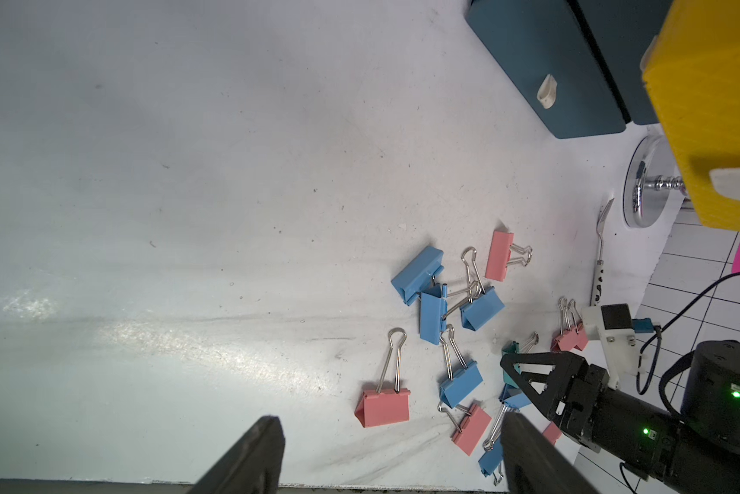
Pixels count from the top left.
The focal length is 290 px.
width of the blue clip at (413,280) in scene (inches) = 1.1
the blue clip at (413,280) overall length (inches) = 2.1
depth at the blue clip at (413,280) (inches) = 10.1
